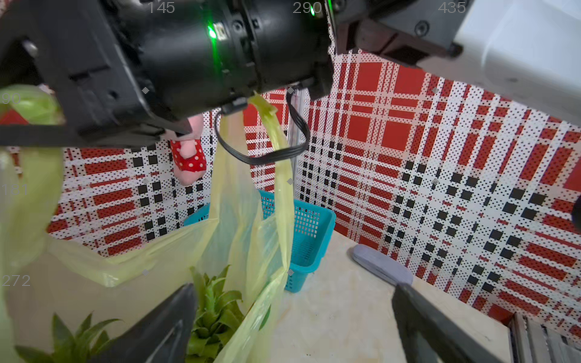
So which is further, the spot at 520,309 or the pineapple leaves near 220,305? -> The spot at 520,309.
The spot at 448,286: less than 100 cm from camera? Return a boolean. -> true
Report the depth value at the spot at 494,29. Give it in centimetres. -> That's 9.6 cm.
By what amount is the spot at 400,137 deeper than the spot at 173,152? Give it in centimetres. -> by 10.8 cm
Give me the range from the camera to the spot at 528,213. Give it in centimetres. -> The spot at 528,213 sits about 43.3 cm away.
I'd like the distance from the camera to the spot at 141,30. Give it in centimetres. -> Maybe 9.3 cm.
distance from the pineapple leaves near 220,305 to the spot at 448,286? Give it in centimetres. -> Estimated: 62.7 cm.
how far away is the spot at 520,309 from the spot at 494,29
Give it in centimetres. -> It comes to 67.5 cm.
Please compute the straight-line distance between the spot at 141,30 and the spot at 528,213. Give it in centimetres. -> About 67.6 cm.
